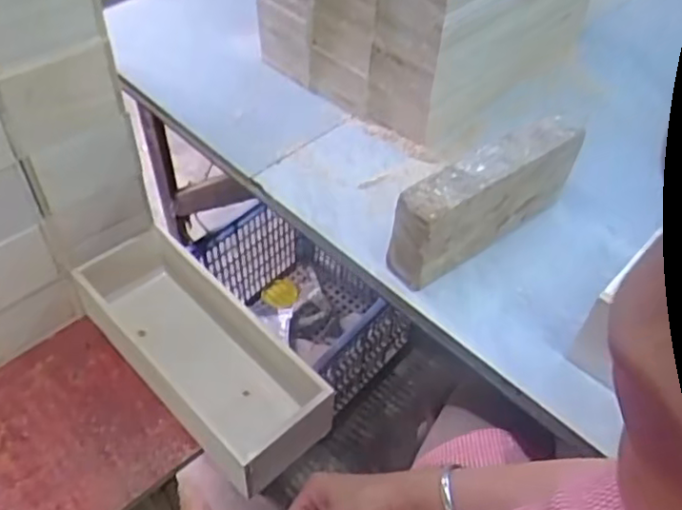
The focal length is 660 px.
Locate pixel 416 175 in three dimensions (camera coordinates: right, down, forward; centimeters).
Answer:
(8.4, -8.8, 72.6)

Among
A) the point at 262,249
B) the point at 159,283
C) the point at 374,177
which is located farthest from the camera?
the point at 262,249

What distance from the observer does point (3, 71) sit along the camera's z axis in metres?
0.601

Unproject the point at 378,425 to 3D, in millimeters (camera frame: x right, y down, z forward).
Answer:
(71, 324, 1244)

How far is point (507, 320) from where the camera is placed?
23.76 inches

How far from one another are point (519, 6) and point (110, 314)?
61.0 cm

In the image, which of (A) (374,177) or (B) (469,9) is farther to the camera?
(A) (374,177)

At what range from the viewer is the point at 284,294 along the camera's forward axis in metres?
1.437

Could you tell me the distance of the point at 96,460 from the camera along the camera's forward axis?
74.6 cm

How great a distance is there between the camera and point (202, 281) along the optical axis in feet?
2.662

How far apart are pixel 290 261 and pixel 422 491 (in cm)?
95.6

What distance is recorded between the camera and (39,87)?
635 millimetres

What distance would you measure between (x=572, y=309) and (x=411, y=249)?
173 millimetres

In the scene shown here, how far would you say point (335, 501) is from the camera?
55.9 cm

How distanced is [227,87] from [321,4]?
0.583 feet

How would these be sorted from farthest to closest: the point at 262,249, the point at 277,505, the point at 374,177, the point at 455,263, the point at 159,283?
the point at 262,249
the point at 277,505
the point at 159,283
the point at 374,177
the point at 455,263

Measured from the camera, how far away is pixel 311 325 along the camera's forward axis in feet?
4.535

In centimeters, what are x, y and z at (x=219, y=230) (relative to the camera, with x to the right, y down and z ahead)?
(-22.4, -4.5, 121.4)

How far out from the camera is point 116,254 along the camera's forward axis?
32.84 inches

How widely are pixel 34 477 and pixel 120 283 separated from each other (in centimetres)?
24.8

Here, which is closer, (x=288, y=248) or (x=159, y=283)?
(x=159, y=283)

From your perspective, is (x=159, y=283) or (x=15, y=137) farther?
(x=159, y=283)

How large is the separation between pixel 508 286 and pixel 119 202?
0.471 meters
